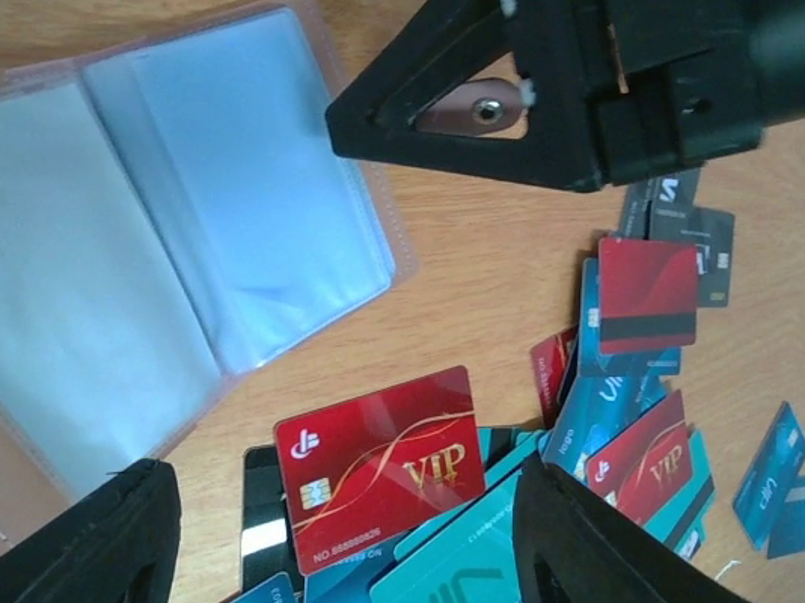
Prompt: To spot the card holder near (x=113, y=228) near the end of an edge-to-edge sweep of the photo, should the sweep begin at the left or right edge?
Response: right

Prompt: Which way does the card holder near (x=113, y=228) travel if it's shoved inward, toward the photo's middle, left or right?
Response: right

